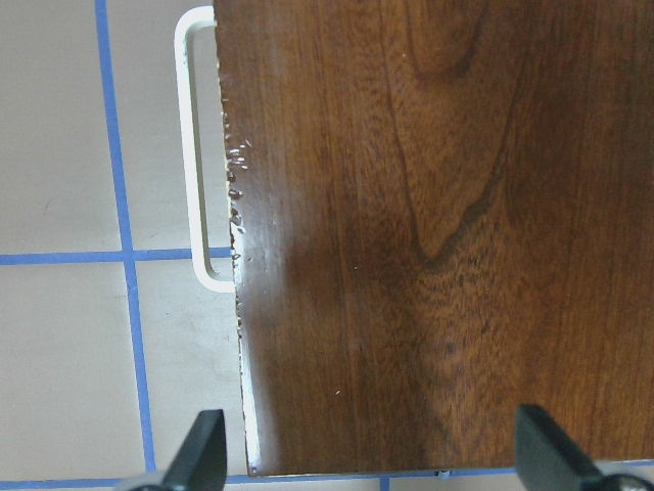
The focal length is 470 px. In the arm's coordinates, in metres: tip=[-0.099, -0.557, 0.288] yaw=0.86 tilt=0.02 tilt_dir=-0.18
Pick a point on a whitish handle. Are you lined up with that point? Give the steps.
Whitish handle: at (192, 153)
Where the gripper would land: (353, 339)
Offset right in the image ≈ -0.091 m
Offset up in the image ≈ 0.098 m
Image right, in the arm's axes = (cos(yaw), sin(yaw)) = (cos(0.86), sin(0.86)) = (0.652, 0.758)
Image up, in the arm's axes = (-sin(yaw), cos(yaw)) = (-0.758, 0.652)
Move = offset right × image right + offset up × image up = -0.091 × (0.652, 0.758) + 0.098 × (-0.758, 0.652) = (-0.134, -0.005) m
Target = tip + move = (-0.099, -0.557) + (-0.134, -0.005) = (-0.233, -0.562) m
Length of the move = √((-0.134)² + (-0.005)²) = 0.134 m
Lined up (within 0.02 m)? 0.134 ≥ 0.02, so no
